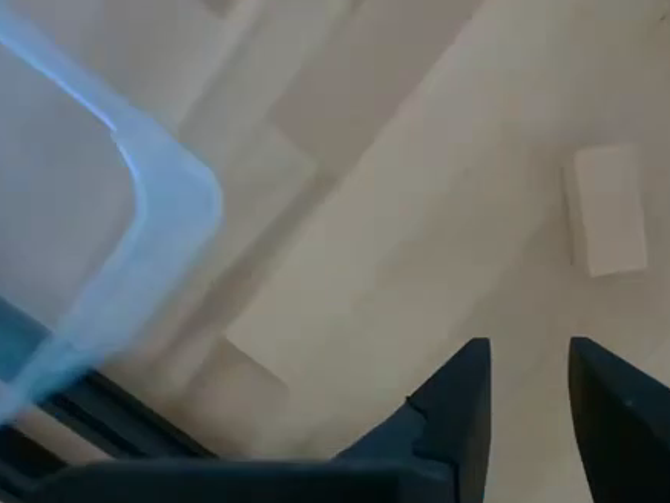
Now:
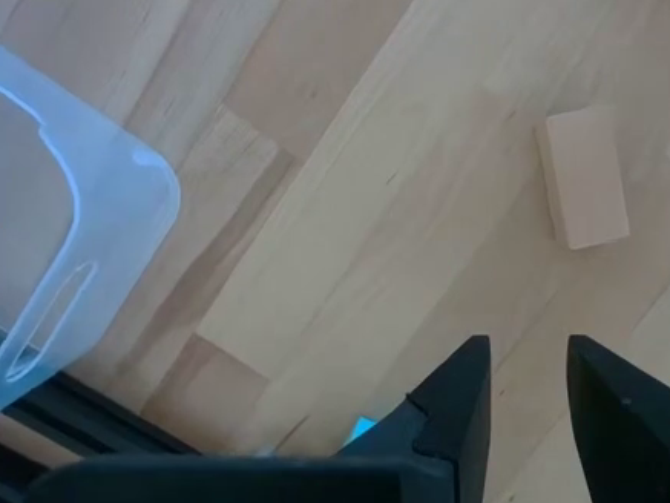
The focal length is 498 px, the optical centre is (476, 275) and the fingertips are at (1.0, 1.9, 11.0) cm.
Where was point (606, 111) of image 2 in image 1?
[628, 148]
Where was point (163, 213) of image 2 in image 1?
[205, 221]
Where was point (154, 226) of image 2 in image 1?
[196, 232]
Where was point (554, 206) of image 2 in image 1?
[576, 235]
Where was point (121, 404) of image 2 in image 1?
[147, 404]
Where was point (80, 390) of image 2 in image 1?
[112, 389]
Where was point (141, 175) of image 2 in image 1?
[190, 185]
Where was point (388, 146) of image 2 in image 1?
[420, 170]
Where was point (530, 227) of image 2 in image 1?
[553, 254]
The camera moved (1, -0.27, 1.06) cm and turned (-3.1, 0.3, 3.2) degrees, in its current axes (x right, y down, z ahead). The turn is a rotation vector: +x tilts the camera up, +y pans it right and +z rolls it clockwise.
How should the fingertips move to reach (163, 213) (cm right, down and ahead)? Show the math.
In image 1: (205, 221)
Lens distortion: small
Corrected for the turn = (205, 221) rotated by (3.1, -0.3, -3.2) degrees = (196, 209)
Shift in x = 196 - 163 = 33 px
Pixels from centre = 196 - 476 = -280 px
Depth = (focal length * move right - pixels from centre * move ahead) / shift = (498 * 1 - (-280) * 1.06) / 33 = (498 - (-296.8)) / 33 = 794.8 / 33 = 24.1 cm
Right of the camera: about -15.3 cm
Down from the camera: about -3.0 cm
Offset = (right, down, depth) - fingertips = (-15.3, -3.0, 24.1) - (1.0, 1.9, 11.0) = (-16.3, -4.9, 13.1) cm
Would the fingertips close on that exact spot? no
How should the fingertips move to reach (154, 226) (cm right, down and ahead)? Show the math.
In image 1: (196, 232)
Lens distortion: small
Corrected for the turn = (196, 232) rotated by (3.1, -0.3, -3.2) degrees = (188, 220)
Shift in x = 188 - 154 = 34 px
Pixels from centre = 188 - 476 = -288 px
Depth = (focal length * move right - pixels from centre * move ahead) / shift = (498 * 1 - (-288) * 1.06) / 34 = (498 - (-305.28)) / 34 = 803.28 / 34 = 23.6 cm
Right of the camera: about -15.5 cm
Down from the camera: about -2.4 cm
Offset = (right, down, depth) - fingertips = (-15.5, -2.4, 23.6) - (1.0, 1.9, 11.0) = (-16.5, -4.3, 12.6) cm
Would the fingertips close on that exact spot? no
